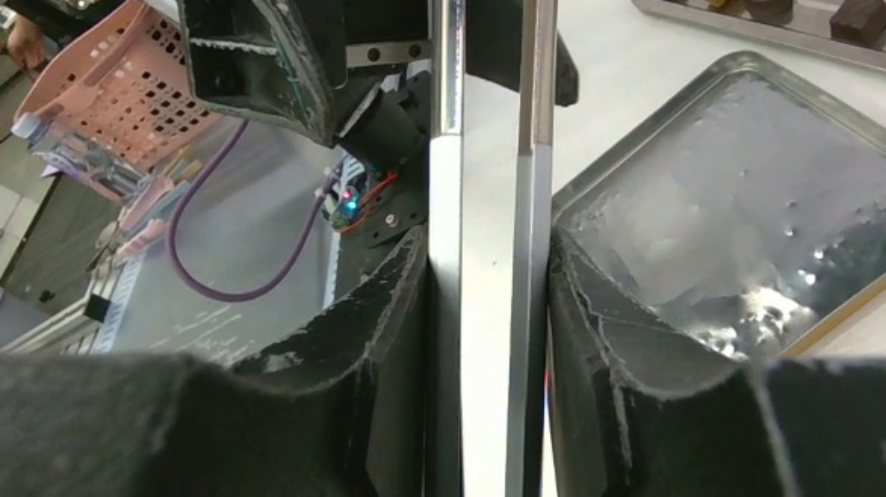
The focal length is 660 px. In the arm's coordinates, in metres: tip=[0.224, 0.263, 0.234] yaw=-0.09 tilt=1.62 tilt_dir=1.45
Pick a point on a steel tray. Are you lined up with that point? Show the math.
Steel tray: pixel (759, 207)
Spot straight below the gripper: (761, 488)
Error right in the image: about 0.039 m
Error up in the image: about 0.142 m
Image right, in the arm's axes = (cos(yaw), sin(yaw)) = (cos(-0.09), sin(-0.09)) = (0.996, -0.090)
Image up, in the arm's axes = (-sin(yaw), cos(yaw)) = (0.090, 0.996)
Move = error right * image right + error up * image up = 0.039 * (0.996, -0.090) + 0.142 * (0.090, 0.996) = (0.052, 0.138) m
New position = tip + move = (0.224, 0.263) + (0.052, 0.138) = (0.276, 0.401) m
Length of the move = sqrt(0.052^2 + 0.138^2) = 0.147 m
Lined up (within 0.02 m)? 0.147 >= 0.02, so no
